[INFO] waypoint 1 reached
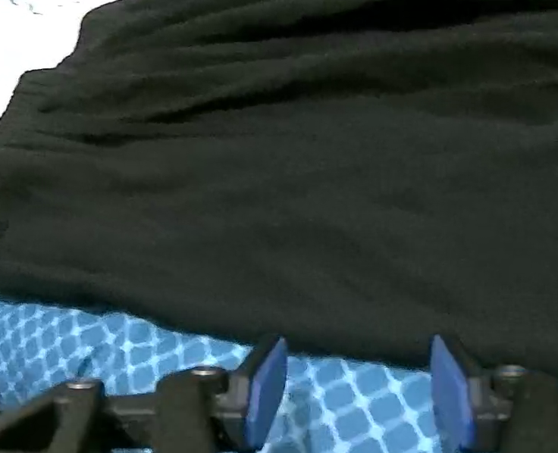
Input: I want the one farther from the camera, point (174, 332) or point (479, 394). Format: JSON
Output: {"result": "point (174, 332)"}
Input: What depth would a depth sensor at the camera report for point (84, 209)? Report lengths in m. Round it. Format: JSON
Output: {"result_m": 0.27}
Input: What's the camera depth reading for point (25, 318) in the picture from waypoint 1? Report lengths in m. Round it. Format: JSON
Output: {"result_m": 0.27}
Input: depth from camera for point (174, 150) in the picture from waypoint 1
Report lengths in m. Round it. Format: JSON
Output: {"result_m": 0.27}
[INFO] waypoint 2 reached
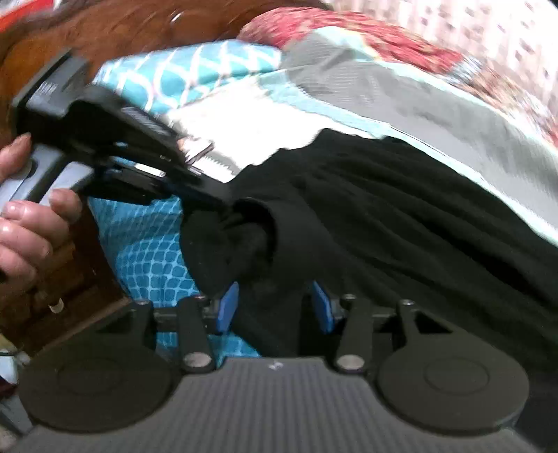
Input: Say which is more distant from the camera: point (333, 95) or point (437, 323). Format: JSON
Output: {"result": "point (333, 95)"}
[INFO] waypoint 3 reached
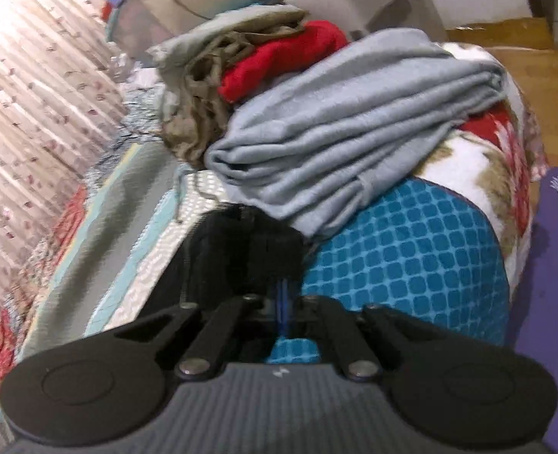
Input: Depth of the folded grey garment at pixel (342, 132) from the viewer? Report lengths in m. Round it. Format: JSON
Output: {"result_m": 0.22}
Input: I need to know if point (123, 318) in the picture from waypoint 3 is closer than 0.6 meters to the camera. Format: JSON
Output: {"result": true}
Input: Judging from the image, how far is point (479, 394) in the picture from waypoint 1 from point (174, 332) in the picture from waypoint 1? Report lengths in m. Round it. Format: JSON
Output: {"result_m": 0.16}
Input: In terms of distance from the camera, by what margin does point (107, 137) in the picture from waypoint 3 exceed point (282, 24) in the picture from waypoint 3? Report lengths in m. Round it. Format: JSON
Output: {"result_m": 0.71}
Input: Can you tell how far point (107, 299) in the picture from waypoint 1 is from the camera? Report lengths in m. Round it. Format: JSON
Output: {"result_m": 0.25}
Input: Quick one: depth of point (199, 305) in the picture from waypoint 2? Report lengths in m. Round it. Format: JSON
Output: {"result_m": 0.09}
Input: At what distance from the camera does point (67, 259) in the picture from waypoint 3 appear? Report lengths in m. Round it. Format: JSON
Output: {"result_m": 0.52}
